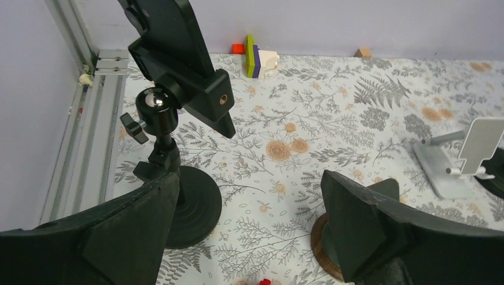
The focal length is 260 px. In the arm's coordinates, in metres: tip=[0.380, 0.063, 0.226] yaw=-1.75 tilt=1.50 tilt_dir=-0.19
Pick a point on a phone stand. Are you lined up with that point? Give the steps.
Phone stand: at (482, 136)
Going straight down, the gripper lands at: (227, 258)
Error right in the picture ≈ 0.362 m
Error up in the picture ≈ 0.156 m
Picture right, in the arm's axes = (cos(yaw), sin(yaw)) = (cos(-1.75), sin(-1.75)) = (-0.178, -0.984)
Picture up, in the arm's axes = (-sin(yaw), cos(yaw)) = (0.984, -0.178)
Move = error right * picture right + error up * picture up = 0.362 * (-0.178, -0.984) + 0.156 * (0.984, -0.178) = (0.089, -0.384) m
Goal = tip + move = (0.380, 0.063) + (0.089, -0.384) = (0.469, -0.321) m
Distance to move = sqrt(0.089^2 + (-0.384)^2) = 0.394 m
Lined up (within 0.02 m)? 0.394 >= 0.02, so no
